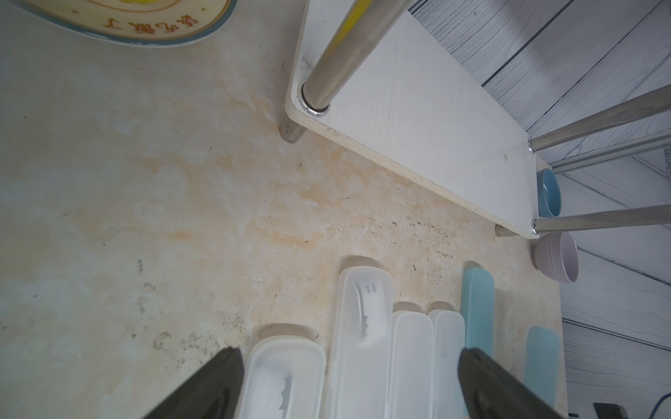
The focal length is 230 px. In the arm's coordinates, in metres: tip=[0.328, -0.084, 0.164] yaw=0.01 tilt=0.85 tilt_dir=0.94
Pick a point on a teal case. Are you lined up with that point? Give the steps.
Teal case: at (478, 281)
Spot straight below the gripper: (253, 306)
Gap right in the picture ≈ 0.365 m
Gap up in the picture ≈ 0.010 m
Picture right, in the arm's axes = (cos(yaw), sin(yaw)) = (cos(0.01), sin(0.01)) = (1.000, 0.010)
Picture up, in the arm's axes = (-sin(yaw), cos(yaw)) = (-0.010, 1.000)
Move = gap right × picture right + gap up × picture up = 0.365 × (1.000, 0.010) + 0.010 × (-0.010, 1.000) = (0.365, 0.014) m
Goal = tip + move = (0.328, -0.084) + (0.365, 0.014) = (0.693, -0.070) m
Length of the move = √(0.365² + 0.014²) = 0.365 m
Lined up (within 0.02 m)? 0.365 ≥ 0.02, so no
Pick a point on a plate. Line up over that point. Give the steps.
Plate: at (138, 22)
Spot straight below the gripper: (253, 306)
Gap right in the picture ≈ -0.104 m
Gap up in the picture ≈ 0.212 m
Picture right, in the arm's axes = (cos(yaw), sin(yaw)) = (cos(0.01), sin(0.01)) = (1.000, 0.010)
Picture up, in the arm's axes = (-sin(yaw), cos(yaw)) = (-0.010, 1.000)
Move = gap right × picture right + gap up × picture up = -0.104 × (1.000, 0.010) + 0.212 × (-0.010, 1.000) = (-0.106, 0.211) m
Goal = tip + move = (0.328, -0.084) + (-0.106, 0.211) = (0.222, 0.127) m
Length of the move = √((-0.106)² + 0.211²) = 0.236 m
Lined up before the move (within 0.02 m)? 0.236 ≥ 0.02, so no
